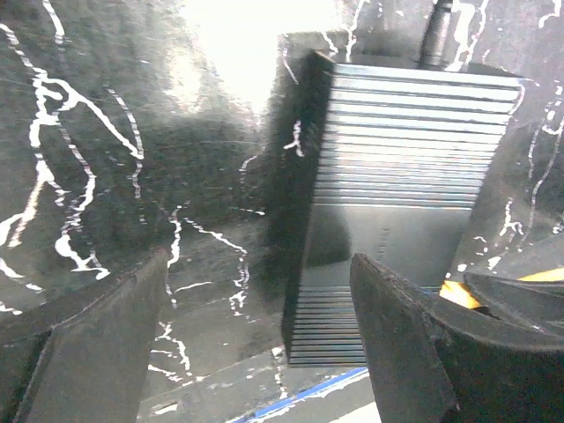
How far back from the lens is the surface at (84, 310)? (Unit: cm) 8.4 centimeters
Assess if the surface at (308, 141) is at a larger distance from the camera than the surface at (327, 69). yes
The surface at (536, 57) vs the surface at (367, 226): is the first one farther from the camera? yes
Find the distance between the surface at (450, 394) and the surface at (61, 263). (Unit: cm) 14.2 centimeters
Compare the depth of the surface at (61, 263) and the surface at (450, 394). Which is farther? the surface at (61, 263)
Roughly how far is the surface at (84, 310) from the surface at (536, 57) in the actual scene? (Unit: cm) 21.9 centimeters
